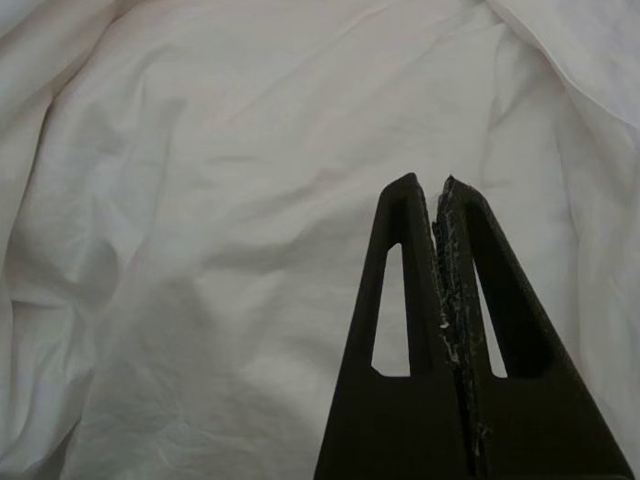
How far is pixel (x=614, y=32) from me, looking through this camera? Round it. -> around 30 centimetres
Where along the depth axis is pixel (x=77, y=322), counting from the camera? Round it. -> around 41 centimetres
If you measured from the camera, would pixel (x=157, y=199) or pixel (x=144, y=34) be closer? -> pixel (x=157, y=199)
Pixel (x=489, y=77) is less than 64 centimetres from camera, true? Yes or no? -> yes
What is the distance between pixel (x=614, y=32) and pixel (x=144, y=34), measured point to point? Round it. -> around 29 centimetres
